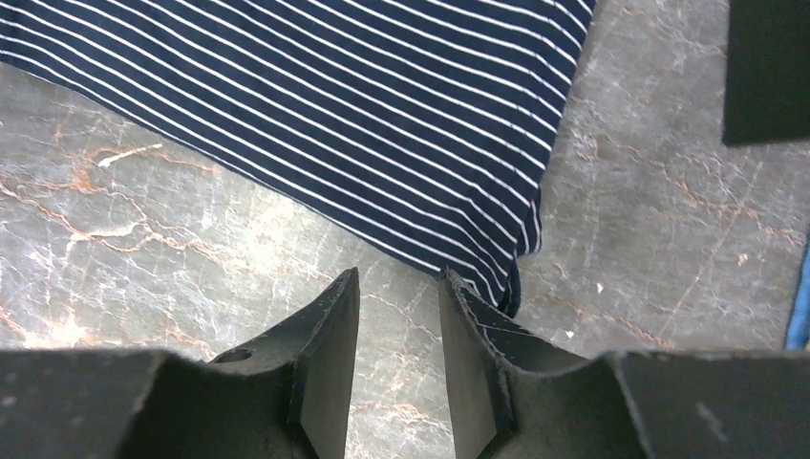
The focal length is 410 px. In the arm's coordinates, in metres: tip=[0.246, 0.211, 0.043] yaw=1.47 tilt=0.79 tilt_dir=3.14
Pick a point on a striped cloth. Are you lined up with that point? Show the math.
Striped cloth: at (378, 104)
Going straight down, the gripper lands at: (406, 261)
Gap right in the image ~ -0.012 m
Gap up in the image ~ 0.066 m
Image right, in the arm's axes = (cos(yaw), sin(yaw)) = (cos(1.47), sin(1.47)) = (0.101, 0.995)
Image up, in the arm's axes = (-sin(yaw), cos(yaw)) = (-0.995, 0.101)
Move = gap right * image right + gap up * image up = -0.012 * (0.101, 0.995) + 0.066 * (-0.995, 0.101) = (-0.067, -0.005) m
Target = tip + move = (0.246, 0.211) + (-0.067, -0.005) = (0.179, 0.206) m
Length of the move = sqrt((-0.067)**2 + (-0.005)**2) = 0.067 m
Lined up (within 0.02 m)? 0.067 >= 0.02, so no
